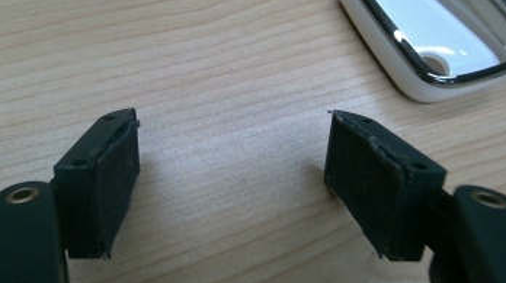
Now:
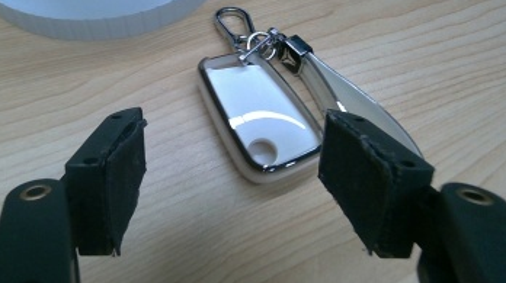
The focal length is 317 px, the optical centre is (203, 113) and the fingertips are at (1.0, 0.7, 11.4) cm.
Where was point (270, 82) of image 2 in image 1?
out of view
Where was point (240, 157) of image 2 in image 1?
[405, 70]
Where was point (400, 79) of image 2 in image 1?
out of view
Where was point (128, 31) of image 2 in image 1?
out of view
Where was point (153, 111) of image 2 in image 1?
[287, 22]
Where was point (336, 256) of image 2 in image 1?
out of view
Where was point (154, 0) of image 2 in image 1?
out of view
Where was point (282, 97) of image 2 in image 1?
[448, 15]
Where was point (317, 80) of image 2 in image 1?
out of view
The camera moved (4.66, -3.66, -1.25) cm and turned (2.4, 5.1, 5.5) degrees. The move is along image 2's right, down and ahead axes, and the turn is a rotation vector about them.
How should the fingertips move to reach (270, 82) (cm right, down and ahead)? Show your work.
Same point in image 1: out of view, so can't triangulate
Depth ≈ 15.6 cm
Right of the camera = (x - centre x) × depth / focal length = (270 - 203) × 15.6 / 317 = 3.3 cm
Down from the camera = (y - centre y) × depth / focal length = (82 - 113) × 15.6 / 317 = -1.5 cm
From the fingertips = (right, down, depth) - fingertips = (3.3, -1.5, 15.6) - (1.0, 0.7, 11.4) = (2.3, -2.2, 4.2) cm
Between the fingers? no
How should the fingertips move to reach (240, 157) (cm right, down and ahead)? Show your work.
Same point in image 1: (405, 70)
Lens distortion: small
Corrected for the turn = (405, 70) rotated by (-2.4, -5.1, -5.5) degrees = (362, 68)
Shift in x = 362 - 240 = 122 px
Pixels from centre = 362 - 203 = 159 px
Depth = (focal length × move right - pixels from centre × move ahead) / shift = (317 × 4.66 - 159 × (-1.25)) / 122 = (1477.22 - (-198.75)) / 122 = 1675.97 / 122 = 13.7 cm
Right of the camera = (x - centre x) × depth / focal length = (240 - 203) × 13.7 / 317 = 1.6 cm
Down from the camera = (y - centre y) × depth / focal length = (157 - 113) × 13.7 / 317 = 1.9 cm
From the fingertips = (right, down, depth) - fingertips = (1.6, 1.9, 13.7) - (1.0, 0.7, 11.4) = (0.6, 1.2, 2.3) cm
Between the fingers? no
